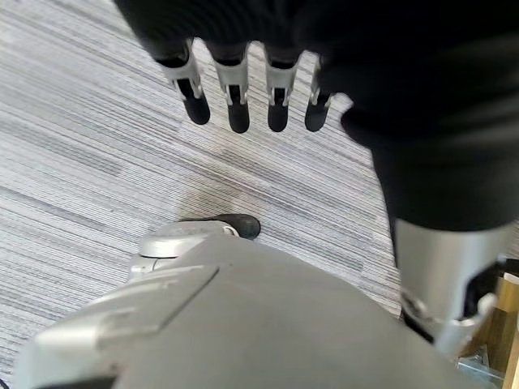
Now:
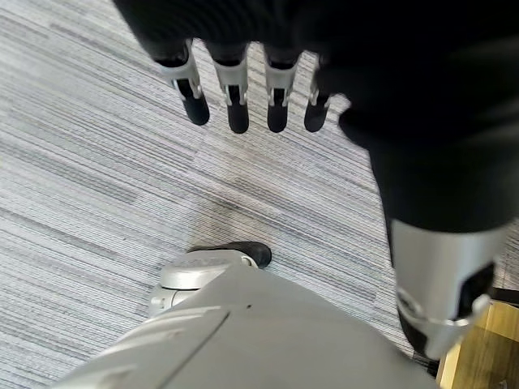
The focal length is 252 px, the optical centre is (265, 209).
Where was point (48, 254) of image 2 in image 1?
[35, 225]
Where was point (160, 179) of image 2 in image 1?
[145, 151]
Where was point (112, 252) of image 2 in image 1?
[100, 224]
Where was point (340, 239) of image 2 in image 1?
[328, 211]
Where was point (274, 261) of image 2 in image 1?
[263, 233]
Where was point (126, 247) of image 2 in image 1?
[113, 219]
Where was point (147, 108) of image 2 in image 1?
[127, 75]
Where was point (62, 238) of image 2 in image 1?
[49, 210]
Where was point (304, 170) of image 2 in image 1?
[293, 142]
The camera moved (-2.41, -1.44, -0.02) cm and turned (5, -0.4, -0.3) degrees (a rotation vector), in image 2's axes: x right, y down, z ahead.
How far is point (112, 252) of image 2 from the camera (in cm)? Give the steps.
In image 1: (100, 224)
Lens distortion: small
Corrected for the turn = (100, 224) rotated by (-5, 0.4, 0.3) degrees = (101, 245)
Parallax in x = 101 - 112 = -11 px
Pixels from centre = 101 - 265 = -164 px
Depth = (focal length × move right - pixels from centre × move ahead) / parallax = (252 × (-2.41) - (-164) × (-0.02)) / (-11) = (-607.32 - 3.28) / (-11) = -610.6 / (-11) = 55.5 cm
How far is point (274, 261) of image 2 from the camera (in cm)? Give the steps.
In image 1: (263, 233)
Lens distortion: small
Corrected for the turn = (263, 233) rotated by (-5, 0.4, 0.3) degrees = (265, 255)
Parallax in x = 265 - 274 = -9 px, too small to triangulate
Depth by eye ≈ 61.0 cm
